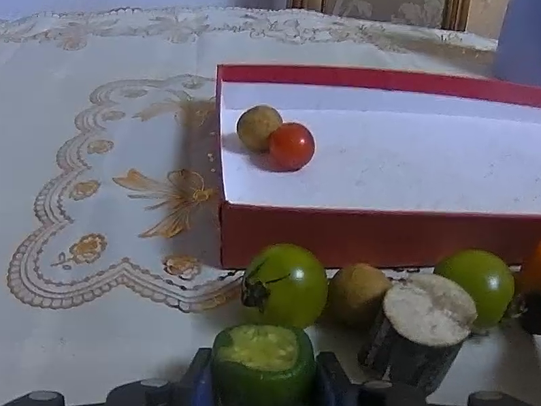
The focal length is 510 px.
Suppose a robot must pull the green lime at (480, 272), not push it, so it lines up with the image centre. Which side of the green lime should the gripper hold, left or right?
left

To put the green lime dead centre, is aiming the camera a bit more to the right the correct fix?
yes

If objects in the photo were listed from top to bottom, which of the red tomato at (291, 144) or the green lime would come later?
the green lime

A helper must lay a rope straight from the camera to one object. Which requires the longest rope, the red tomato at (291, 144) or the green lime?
the red tomato

